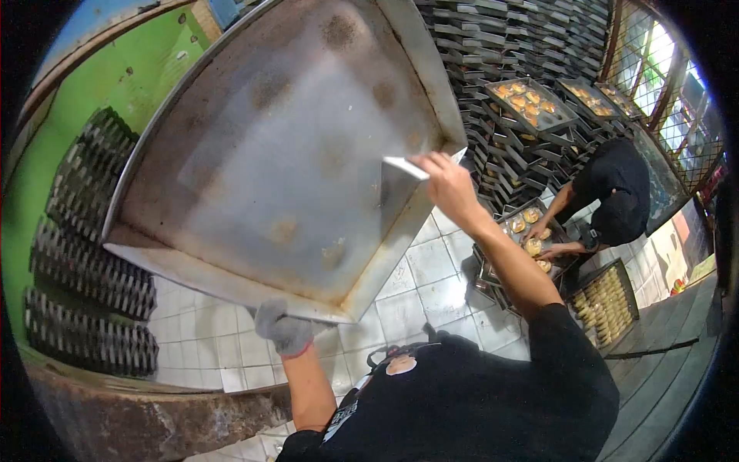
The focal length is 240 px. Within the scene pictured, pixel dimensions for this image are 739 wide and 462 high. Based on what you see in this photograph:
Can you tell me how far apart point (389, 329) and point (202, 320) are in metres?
1.765

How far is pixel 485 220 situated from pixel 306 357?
36.8cm

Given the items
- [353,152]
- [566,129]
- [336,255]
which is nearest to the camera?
[353,152]

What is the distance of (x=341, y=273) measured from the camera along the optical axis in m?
0.442

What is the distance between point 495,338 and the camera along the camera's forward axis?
1.263 metres

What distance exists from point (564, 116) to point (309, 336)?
1.629 m

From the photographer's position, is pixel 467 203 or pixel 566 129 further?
pixel 566 129

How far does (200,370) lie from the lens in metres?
1.568

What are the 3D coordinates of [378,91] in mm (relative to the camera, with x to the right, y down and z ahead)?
(16, -227, 331)

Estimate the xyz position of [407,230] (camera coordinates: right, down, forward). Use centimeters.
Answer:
(7.7, -0.8, 47.5)

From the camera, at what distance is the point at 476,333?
1.325 meters

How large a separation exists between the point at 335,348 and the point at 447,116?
5.041ft

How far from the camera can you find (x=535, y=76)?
48.58 inches

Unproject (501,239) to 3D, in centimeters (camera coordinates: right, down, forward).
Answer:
(22.3, 0.8, 35.9)

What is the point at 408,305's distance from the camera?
150.8 centimetres

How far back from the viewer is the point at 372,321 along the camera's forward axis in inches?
57.40

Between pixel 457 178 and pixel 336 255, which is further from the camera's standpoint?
pixel 336 255

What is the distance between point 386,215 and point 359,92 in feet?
0.783

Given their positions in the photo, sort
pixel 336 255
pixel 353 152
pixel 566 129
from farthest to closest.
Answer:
pixel 566 129 → pixel 336 255 → pixel 353 152

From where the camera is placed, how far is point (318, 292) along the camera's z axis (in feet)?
1.365

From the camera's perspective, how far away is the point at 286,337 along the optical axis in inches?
11.55

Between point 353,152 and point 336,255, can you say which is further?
point 336,255

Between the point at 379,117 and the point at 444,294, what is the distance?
1370 mm
